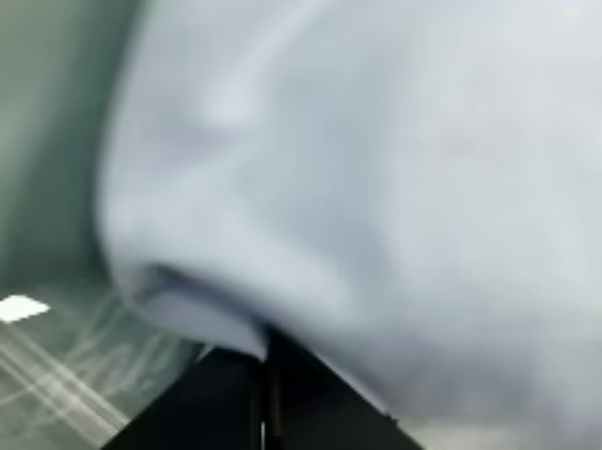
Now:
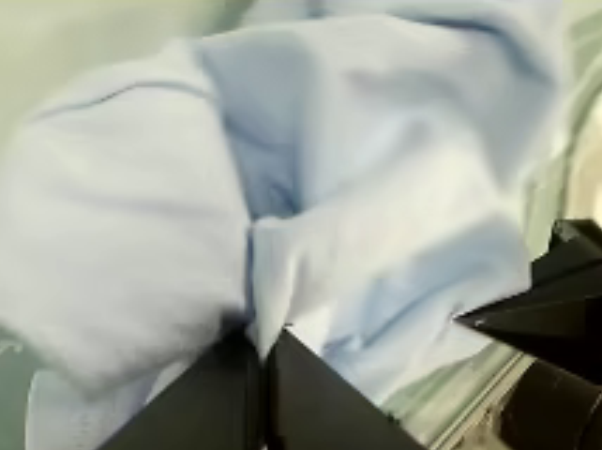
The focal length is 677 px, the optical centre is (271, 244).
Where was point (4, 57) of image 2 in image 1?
out of view
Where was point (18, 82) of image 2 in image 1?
out of view
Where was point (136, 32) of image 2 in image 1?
out of view
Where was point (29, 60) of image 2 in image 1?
out of view
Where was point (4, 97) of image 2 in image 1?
out of view
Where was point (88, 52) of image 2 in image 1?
out of view
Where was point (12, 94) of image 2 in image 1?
out of view
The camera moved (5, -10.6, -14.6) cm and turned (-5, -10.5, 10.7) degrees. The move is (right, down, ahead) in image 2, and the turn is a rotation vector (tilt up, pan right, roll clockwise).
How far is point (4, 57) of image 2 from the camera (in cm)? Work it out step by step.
In image 1: out of view, so can't triangulate
Estimated depth ≈ 20.0 cm
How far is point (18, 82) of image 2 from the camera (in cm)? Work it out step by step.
In image 1: out of view, so can't triangulate
Estimated depth ≈ 20.5 cm
